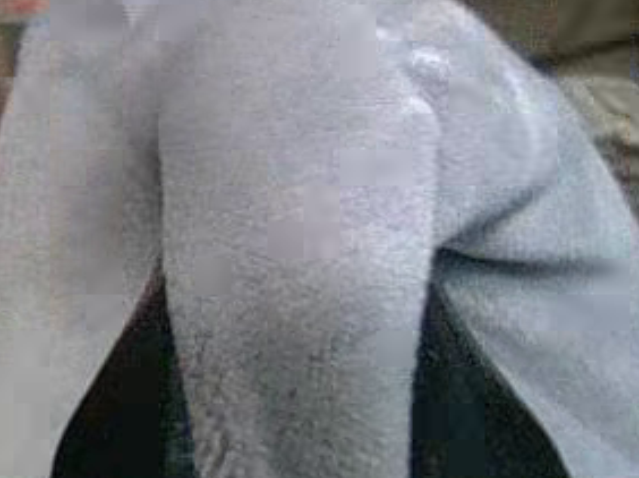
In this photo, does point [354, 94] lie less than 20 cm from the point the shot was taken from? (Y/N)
Y
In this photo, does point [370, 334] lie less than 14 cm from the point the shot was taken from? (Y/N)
Y
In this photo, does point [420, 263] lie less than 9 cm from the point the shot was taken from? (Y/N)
Y
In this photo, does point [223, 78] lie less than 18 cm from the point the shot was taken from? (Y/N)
Y
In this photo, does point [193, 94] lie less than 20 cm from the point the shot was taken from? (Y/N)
Y
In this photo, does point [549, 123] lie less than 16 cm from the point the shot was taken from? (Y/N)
Y
